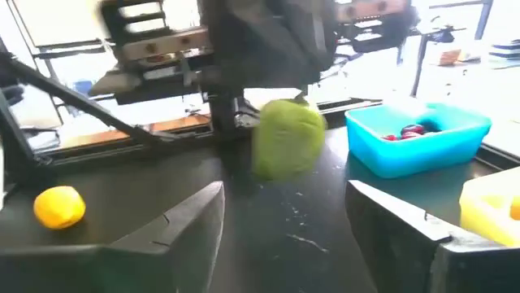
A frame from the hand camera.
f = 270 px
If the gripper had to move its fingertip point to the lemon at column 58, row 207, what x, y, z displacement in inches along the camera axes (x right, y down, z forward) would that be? (-10.4, 2.2, 8.4)
